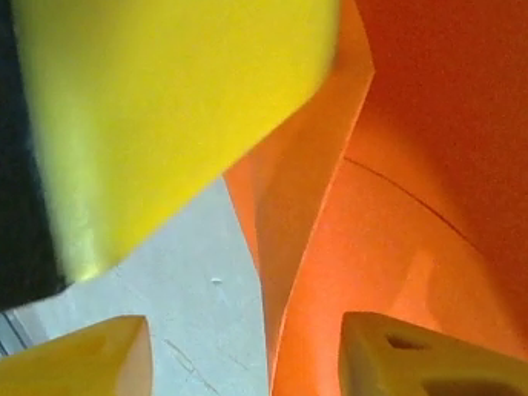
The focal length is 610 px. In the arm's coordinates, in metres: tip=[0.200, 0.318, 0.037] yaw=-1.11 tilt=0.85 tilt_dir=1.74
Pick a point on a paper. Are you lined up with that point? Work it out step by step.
Paper: pixel (487, 57)
Spot straight below the gripper: (351, 287)
Gap right in the picture ~ 0.024 m
Gap up in the picture ~ 0.044 m
Picture right, in the arm's axes = (cos(yaw), sin(yaw)) = (cos(-1.11), sin(-1.11)) = (0.445, -0.896)
Picture up, in the arm's axes = (-sin(yaw), cos(yaw)) = (0.896, 0.445)
Move = gap right * picture right + gap up * picture up = 0.024 * (0.445, -0.896) + 0.044 * (0.896, 0.445) = (0.050, -0.002) m
Target = tip + move = (0.200, 0.318) + (0.050, -0.002) = (0.250, 0.316) m
Distance to move = sqrt(0.050**2 + (-0.002)**2) = 0.050 m
Lined up (within 0.02 m)? 0.050 >= 0.02, so no
